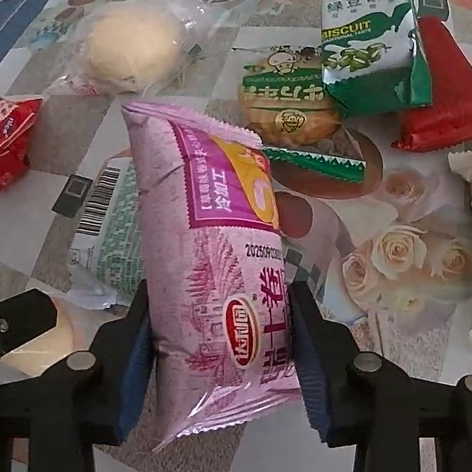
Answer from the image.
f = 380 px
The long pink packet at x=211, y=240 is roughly 4 cm across.
